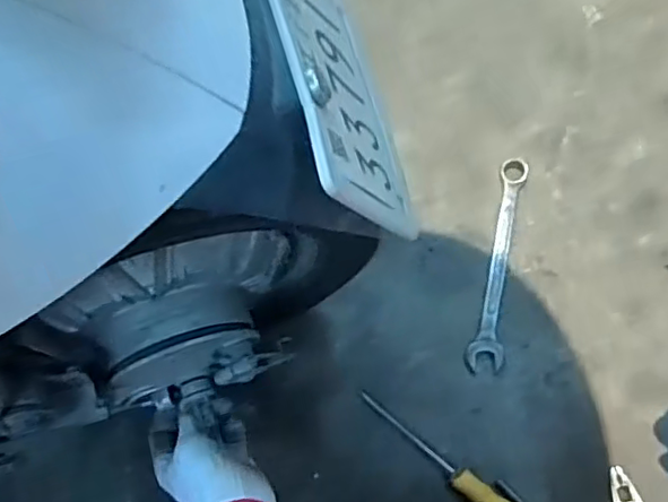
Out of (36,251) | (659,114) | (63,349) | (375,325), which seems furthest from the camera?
(659,114)

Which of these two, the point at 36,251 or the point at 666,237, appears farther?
the point at 666,237

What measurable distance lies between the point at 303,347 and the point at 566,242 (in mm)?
329

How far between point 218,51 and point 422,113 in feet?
1.879

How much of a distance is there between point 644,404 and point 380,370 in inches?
11.40

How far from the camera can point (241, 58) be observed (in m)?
0.346

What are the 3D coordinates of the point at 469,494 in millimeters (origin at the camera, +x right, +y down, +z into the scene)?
(137, 247, 641)

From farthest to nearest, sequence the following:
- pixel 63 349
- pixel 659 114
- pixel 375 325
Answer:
pixel 659 114, pixel 375 325, pixel 63 349

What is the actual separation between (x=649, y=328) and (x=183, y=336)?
0.517 metres

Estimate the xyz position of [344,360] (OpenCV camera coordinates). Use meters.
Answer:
(0.013, 0.125, 0.736)

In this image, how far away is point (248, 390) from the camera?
2.312 ft

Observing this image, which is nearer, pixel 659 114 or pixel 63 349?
pixel 63 349

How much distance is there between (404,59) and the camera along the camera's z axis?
90.7 centimetres

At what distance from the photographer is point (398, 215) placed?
41.4cm

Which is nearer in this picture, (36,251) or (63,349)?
(36,251)

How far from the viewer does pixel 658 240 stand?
0.787 metres

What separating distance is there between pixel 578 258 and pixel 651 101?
0.241 meters

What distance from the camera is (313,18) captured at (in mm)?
438

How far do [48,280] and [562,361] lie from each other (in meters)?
0.595

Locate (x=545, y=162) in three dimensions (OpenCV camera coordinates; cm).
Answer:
(25.7, -9.8, 84.3)

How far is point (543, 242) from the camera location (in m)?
0.793

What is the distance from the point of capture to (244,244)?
0.506 m

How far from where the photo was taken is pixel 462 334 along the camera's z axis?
74.6cm
